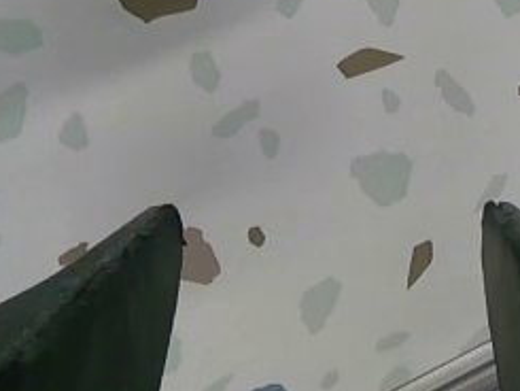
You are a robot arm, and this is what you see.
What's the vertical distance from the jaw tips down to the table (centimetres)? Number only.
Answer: 7.4
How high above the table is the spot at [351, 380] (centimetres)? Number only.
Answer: 0.0
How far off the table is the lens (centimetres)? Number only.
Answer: 18.9
